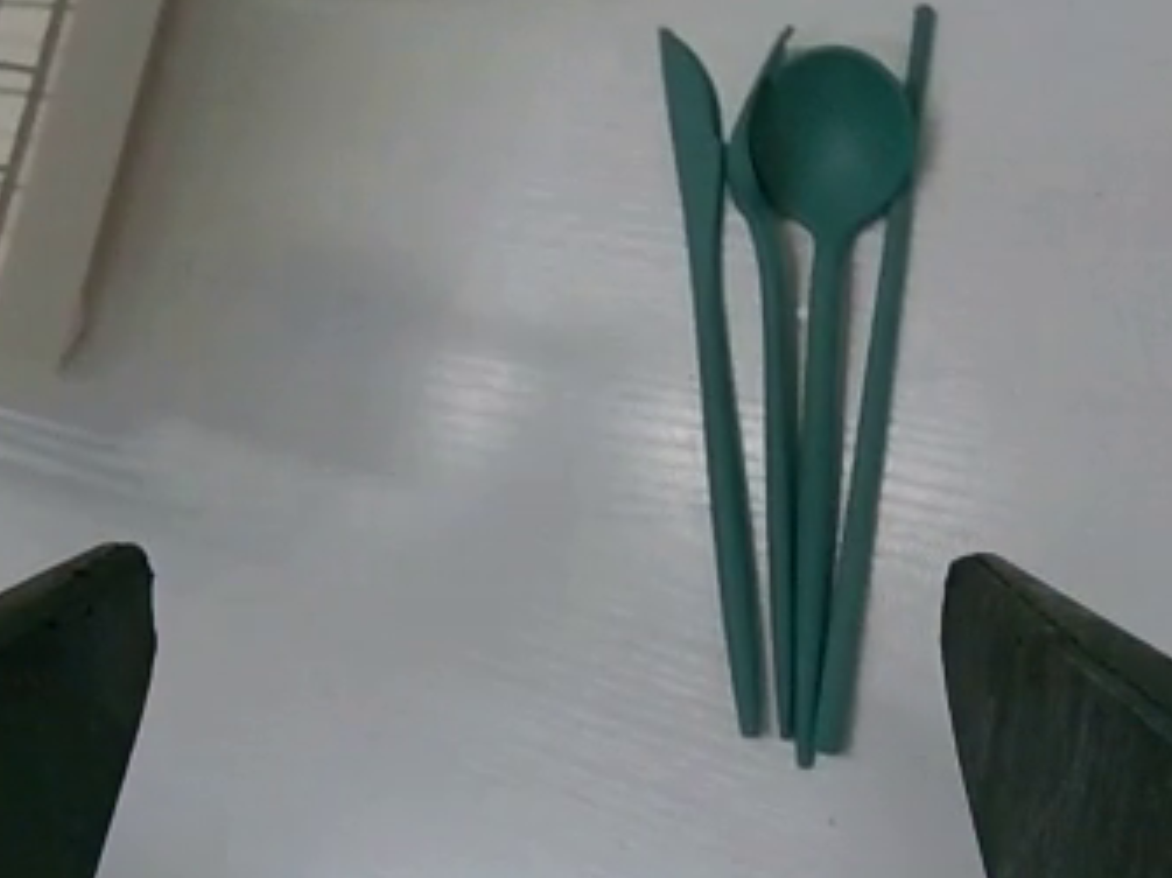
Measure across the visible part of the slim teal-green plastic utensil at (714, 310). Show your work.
Actual size: about 18.1 cm
Edges: (686, 48), (761, 729)
Size in pixels = sqrt((761 - 686)^2 + (729 - 48)^2) = 685 px
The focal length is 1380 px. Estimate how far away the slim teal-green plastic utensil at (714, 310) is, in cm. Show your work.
Depth = focal length * actual size / size in pixels = 1380 * 18.1 / 685 = 36.5 cm
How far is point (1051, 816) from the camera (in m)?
0.113
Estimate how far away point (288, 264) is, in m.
0.414
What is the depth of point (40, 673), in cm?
12.0
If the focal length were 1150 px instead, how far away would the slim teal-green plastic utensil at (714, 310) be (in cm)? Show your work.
Depth = focal length * actual size / size in pixels = 1150 * 18.1 / 685 = 30.4 cm
